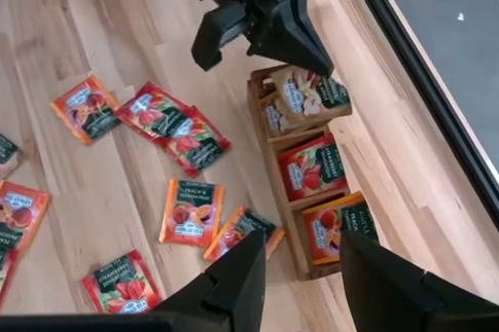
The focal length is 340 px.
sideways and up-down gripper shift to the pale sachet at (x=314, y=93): right: 3 centimetres / up: 2 centimetres
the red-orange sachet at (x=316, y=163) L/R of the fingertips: right
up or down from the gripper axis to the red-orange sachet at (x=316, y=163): down
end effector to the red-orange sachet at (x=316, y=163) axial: 28 centimetres
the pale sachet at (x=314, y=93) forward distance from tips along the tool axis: 27 centimetres
